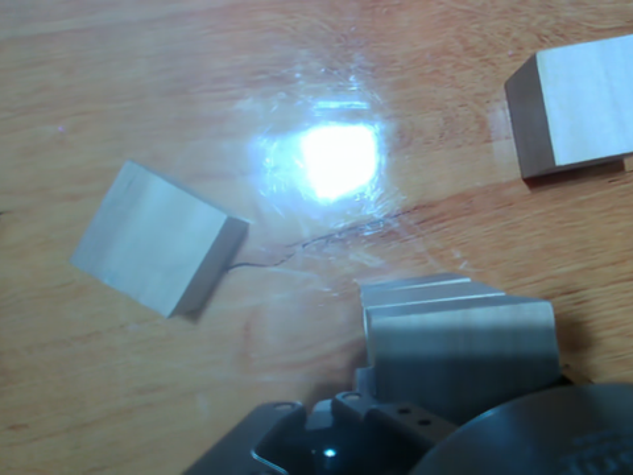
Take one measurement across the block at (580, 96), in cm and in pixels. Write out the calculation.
True span ≈ 6.2 cm
Edges: (570, 46), (594, 164)
Span in the image = √((594 − 570)² + (164 − 46)²) = 120 px
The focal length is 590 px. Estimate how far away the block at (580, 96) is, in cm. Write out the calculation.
Distance = focal length × true span / span in the image = 590 × 6.2 / 120 = 30.5 cm
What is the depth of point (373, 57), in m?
0.365
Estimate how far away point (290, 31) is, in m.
0.364
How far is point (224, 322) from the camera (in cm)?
36.2
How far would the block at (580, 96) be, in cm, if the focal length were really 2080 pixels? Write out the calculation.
Distance = focal length × true span / span in the image = 2080 × 6.2 / 120 = 107.5 cm
